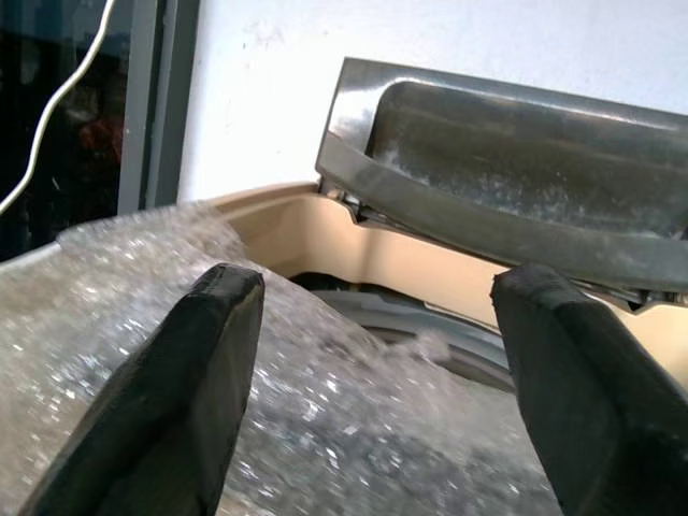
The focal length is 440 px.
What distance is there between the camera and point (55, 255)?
0.236 metres

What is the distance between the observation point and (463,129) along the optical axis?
0.473m

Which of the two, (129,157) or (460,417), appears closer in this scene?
(460,417)

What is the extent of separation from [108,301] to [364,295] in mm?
345

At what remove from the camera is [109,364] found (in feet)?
0.568

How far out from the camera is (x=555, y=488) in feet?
0.248

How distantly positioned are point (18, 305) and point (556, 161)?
456 mm

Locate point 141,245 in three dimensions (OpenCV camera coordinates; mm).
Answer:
(-118, -4, 249)

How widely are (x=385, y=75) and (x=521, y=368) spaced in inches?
18.03

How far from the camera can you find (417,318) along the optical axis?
1.676ft

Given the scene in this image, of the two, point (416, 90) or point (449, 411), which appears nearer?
point (449, 411)

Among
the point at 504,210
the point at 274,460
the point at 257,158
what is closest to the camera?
the point at 274,460

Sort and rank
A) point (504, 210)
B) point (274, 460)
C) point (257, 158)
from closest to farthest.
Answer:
1. point (274, 460)
2. point (504, 210)
3. point (257, 158)

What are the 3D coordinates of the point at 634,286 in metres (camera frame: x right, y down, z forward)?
(0.277, 0.032, 0.421)

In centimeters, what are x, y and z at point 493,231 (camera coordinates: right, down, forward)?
(15.4, -2.3, 45.9)

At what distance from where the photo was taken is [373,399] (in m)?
0.169

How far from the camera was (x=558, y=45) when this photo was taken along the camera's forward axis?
541 mm

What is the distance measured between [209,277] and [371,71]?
46.1cm

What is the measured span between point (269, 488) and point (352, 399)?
0.042 meters

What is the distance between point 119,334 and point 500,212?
384 millimetres

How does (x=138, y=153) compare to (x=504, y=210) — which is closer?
(x=504, y=210)

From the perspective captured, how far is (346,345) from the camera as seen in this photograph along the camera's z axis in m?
0.188

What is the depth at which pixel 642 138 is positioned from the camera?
0.412 m
